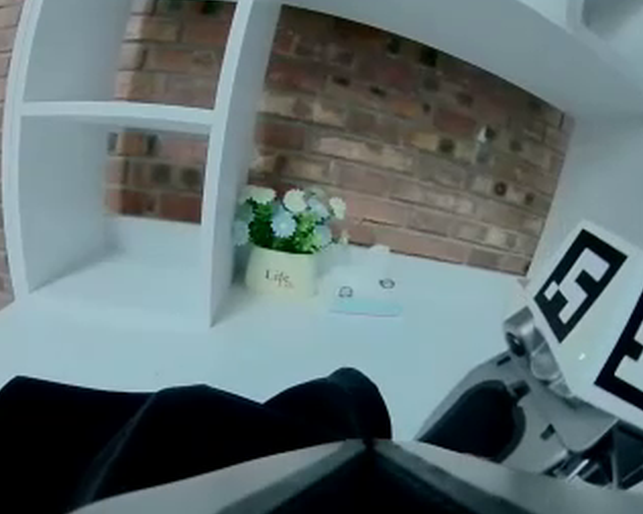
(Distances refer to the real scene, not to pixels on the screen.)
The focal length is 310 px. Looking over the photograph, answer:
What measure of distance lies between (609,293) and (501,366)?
0.109 metres

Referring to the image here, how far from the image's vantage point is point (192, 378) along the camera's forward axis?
0.295 meters

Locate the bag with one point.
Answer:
(25, 458)

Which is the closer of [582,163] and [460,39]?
[460,39]

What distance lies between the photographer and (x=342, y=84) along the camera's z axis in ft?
1.962

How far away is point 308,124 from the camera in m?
0.618

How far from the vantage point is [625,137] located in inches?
17.28

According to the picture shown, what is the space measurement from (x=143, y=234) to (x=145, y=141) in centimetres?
20.1

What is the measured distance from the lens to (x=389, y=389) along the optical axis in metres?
0.330

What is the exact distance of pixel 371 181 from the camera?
66.2 cm

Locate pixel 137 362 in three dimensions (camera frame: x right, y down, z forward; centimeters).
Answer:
(-20.1, 10.8, 30.0)

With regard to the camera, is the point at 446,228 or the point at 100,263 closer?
the point at 100,263

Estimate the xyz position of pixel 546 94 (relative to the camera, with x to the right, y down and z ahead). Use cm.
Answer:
(47.6, -37.7, 53.4)

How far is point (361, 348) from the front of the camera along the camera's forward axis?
40.7 cm

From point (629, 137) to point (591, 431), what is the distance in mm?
695

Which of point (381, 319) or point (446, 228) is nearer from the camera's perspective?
point (381, 319)

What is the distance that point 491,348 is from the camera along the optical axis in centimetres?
45.5

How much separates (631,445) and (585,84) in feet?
2.083
